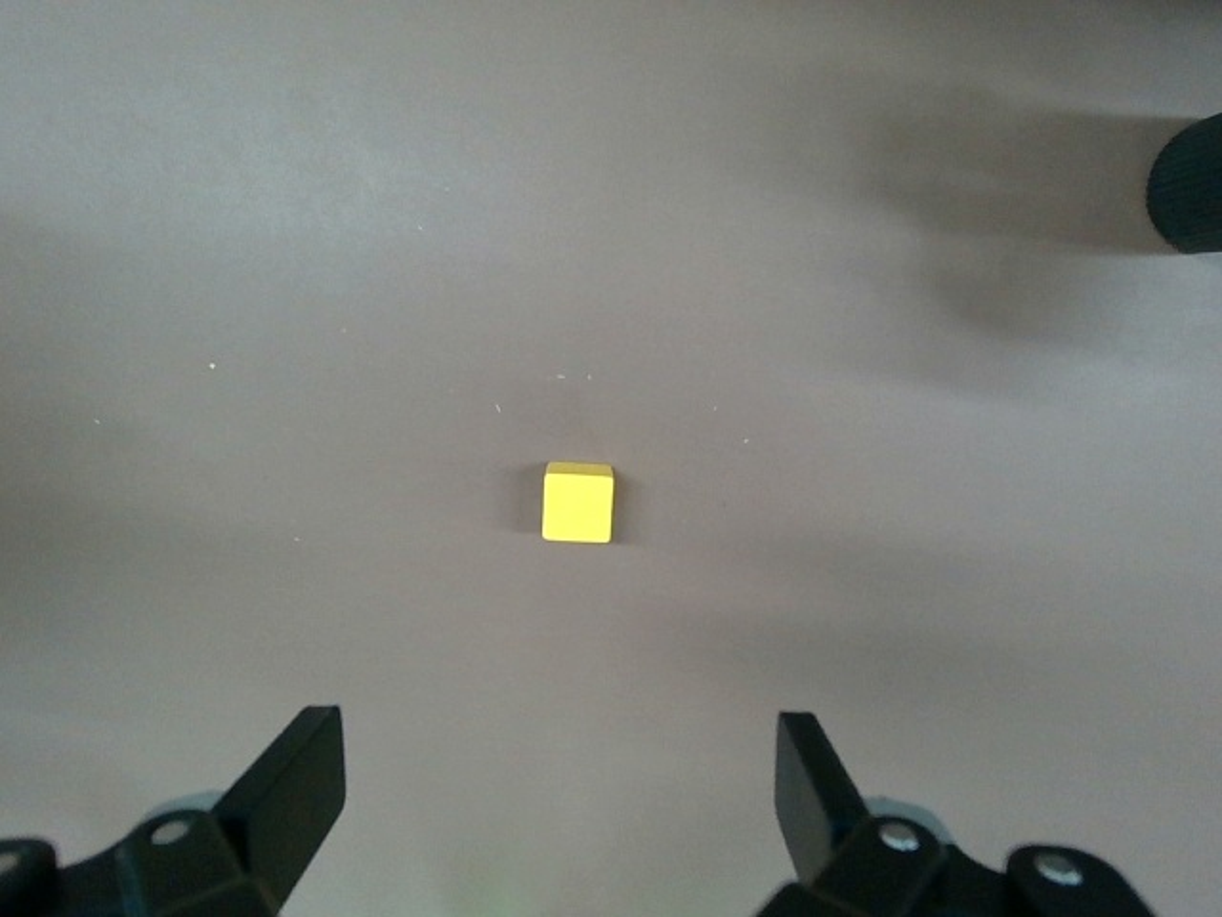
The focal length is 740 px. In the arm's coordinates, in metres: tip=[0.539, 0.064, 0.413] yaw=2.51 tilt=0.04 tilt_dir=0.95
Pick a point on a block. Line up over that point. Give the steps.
Block: pixel (579, 491)
Spot straight below the gripper: (596, 457)
Offset right in the picture ≈ -0.012 m
Offset up in the picture ≈ -0.019 m
Picture right, in the arm's axes = (cos(yaw), sin(yaw)) = (cos(2.51), sin(2.51)) = (-0.807, 0.590)
Picture up, in the arm's axes = (-sin(yaw), cos(yaw)) = (-0.590, -0.807)
Move = offset right × picture right + offset up × picture up = -0.012 × (-0.807, 0.590) + (-0.019) × (-0.590, -0.807) = (0.021, 0.008) m
New position = tip + move = (0.539, 0.064) + (0.021, 0.008) = (0.560, 0.072) m
Length of the move = √(0.021² + 0.008²) = 0.022 m
Lined up to begin with (within 0.02 m)? 0.022 ≥ 0.02, so no
